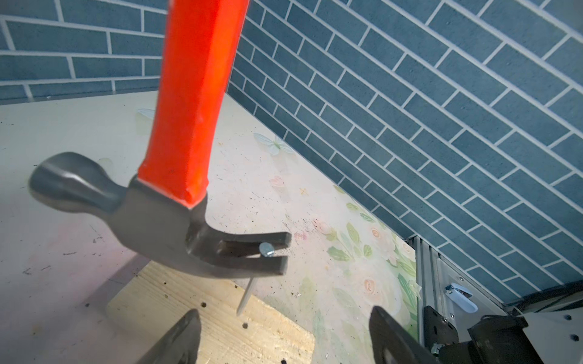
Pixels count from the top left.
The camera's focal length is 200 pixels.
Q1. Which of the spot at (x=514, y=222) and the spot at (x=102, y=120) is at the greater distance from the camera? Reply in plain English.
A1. Between the spot at (x=514, y=222) and the spot at (x=102, y=120), the more distant from the lens is the spot at (x=514, y=222).

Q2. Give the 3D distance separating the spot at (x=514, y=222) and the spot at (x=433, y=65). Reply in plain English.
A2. The vector from the spot at (x=514, y=222) to the spot at (x=433, y=65) has a length of 37.8 centimeters.

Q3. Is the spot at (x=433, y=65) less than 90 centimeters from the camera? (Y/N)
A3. Y.

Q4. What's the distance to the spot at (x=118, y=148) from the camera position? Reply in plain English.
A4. The spot at (x=118, y=148) lies at roughly 32.0 centimeters from the camera.

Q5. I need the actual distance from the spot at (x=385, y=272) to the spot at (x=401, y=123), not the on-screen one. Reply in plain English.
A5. The straight-line distance between the spot at (x=385, y=272) and the spot at (x=401, y=123) is 32.0 centimeters.

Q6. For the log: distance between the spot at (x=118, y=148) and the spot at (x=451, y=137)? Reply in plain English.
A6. A string stretched from the spot at (x=118, y=148) to the spot at (x=451, y=137) would measure 64.0 centimeters.

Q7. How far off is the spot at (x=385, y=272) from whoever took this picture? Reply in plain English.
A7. The distance between the lens and the spot at (x=385, y=272) is 42.7 centimeters.

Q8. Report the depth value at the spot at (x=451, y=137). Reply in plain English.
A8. The spot at (x=451, y=137) lies at roughly 44.6 centimeters from the camera.

